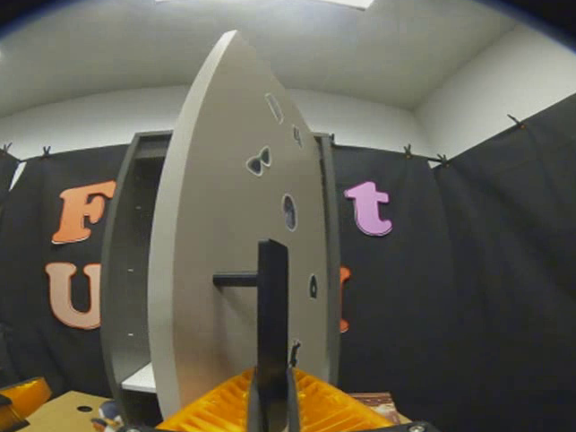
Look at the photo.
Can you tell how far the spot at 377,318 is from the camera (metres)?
~0.881 m
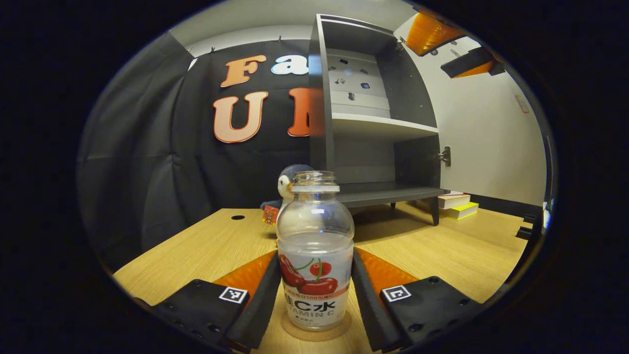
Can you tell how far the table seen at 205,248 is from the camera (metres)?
~0.313 m
